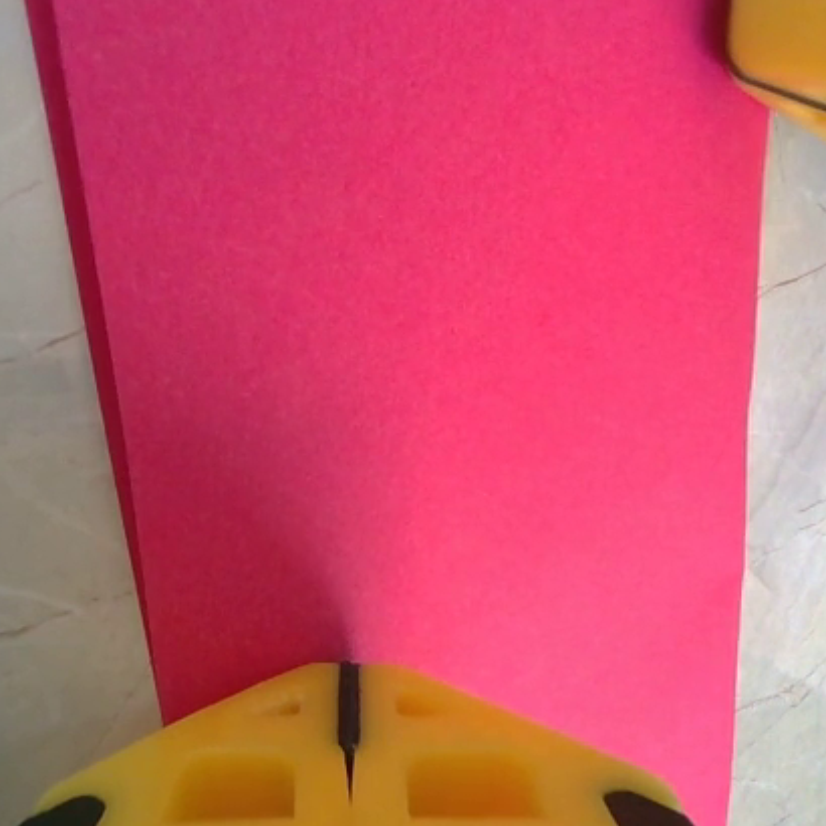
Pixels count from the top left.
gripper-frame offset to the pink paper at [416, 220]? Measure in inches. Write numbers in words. zero inches right, two inches up, one inch forward
